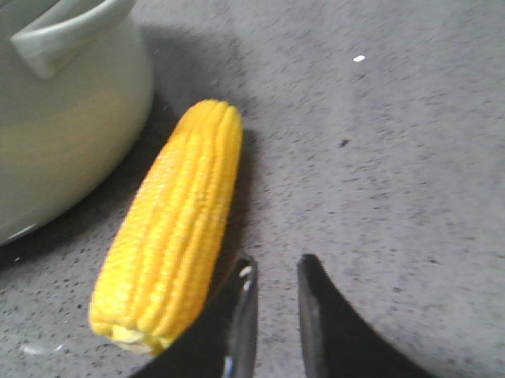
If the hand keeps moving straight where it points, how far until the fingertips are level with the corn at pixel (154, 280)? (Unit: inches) about 2.4in
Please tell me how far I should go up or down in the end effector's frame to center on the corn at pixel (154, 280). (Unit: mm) down: 41mm
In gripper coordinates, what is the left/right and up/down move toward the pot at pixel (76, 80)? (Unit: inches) left: 3.9in; up: 1.5in
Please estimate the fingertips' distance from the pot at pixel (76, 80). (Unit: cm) about 16.2cm
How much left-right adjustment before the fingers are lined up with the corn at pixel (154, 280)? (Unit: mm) left: 53mm
